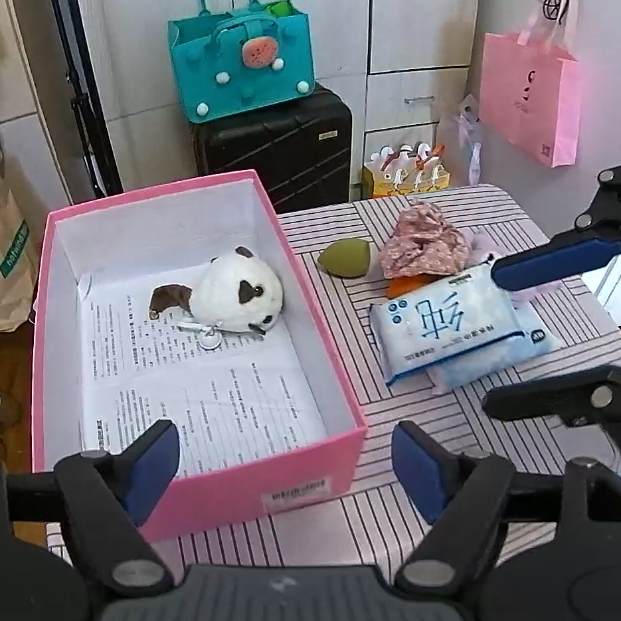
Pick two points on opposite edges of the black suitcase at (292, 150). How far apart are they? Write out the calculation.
Actual span: about 35.7 cm
Endpoints: (197, 168), (351, 140)
Span in pixels = sqrt((351 - 197)^2 + (168 - 140)^2) = 157 px
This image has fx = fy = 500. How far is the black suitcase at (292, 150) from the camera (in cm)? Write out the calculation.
Distance from the camera = focal length * actual span / span in pixels = 500 * 35.7 / 157 = 113.7 cm
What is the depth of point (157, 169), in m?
1.231
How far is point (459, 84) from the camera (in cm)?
129.9
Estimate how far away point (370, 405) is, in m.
0.414
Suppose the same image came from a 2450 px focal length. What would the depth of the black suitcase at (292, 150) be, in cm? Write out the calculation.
Distance from the camera = focal length * actual span / span in pixels = 2450 * 35.7 / 157 = 557.1 cm
